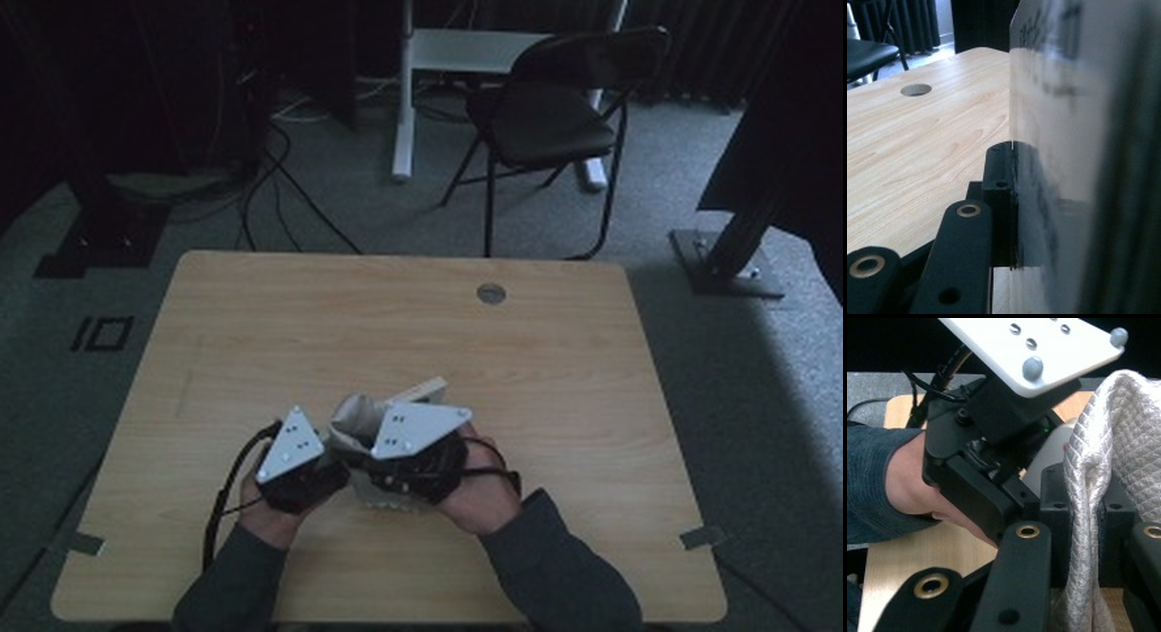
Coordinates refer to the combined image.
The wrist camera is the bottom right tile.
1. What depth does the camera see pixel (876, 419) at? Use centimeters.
129.4 centimeters.
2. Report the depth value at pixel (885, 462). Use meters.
0.178 meters.
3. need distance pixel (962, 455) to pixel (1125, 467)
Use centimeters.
6.2 centimeters.
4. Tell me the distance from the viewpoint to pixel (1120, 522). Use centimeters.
7.3 centimeters.
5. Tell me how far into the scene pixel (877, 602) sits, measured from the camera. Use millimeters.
251 millimeters.
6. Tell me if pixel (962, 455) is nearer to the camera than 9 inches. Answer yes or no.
Yes.
